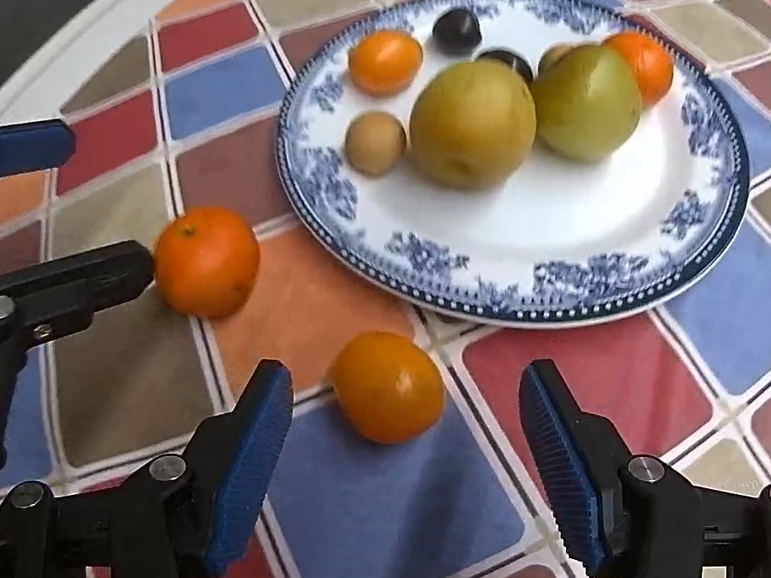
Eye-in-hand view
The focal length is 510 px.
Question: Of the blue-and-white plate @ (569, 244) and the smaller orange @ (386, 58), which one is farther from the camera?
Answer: the smaller orange

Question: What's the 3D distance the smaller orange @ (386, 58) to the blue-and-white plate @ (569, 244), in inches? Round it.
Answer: approximately 5 inches

